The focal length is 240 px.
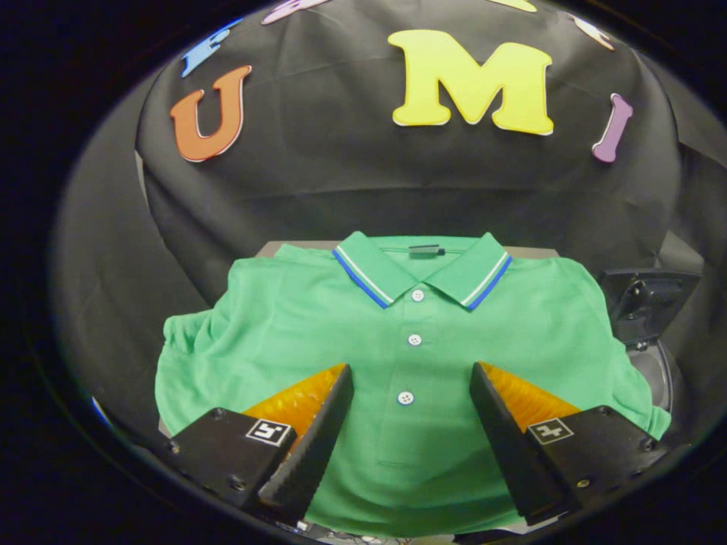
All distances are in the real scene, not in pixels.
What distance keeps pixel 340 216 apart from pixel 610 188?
2.558 feet

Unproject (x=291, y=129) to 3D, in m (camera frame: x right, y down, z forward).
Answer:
(-0.183, -0.358, 0.433)

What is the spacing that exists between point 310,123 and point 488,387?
573mm

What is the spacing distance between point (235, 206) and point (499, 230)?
72.4 centimetres

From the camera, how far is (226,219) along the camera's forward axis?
625mm

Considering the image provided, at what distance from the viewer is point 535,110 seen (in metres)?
0.300

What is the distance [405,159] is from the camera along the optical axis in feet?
1.516

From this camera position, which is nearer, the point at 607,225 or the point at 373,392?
the point at 373,392

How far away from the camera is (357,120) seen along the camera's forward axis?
410 mm

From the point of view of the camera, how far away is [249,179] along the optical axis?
0.532 meters

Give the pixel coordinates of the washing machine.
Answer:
[650,356]

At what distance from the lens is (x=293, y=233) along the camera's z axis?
644 millimetres

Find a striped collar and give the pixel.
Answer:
[422,268]

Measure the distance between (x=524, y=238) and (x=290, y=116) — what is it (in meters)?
0.694

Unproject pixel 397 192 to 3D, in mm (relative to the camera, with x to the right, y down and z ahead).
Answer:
(72, -208, 524)

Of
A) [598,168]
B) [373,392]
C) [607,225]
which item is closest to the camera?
[373,392]

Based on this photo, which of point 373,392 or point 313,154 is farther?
point 313,154

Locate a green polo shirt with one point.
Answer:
[408, 334]

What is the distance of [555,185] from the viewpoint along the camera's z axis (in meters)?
0.428

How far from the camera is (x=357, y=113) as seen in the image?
39.9 centimetres
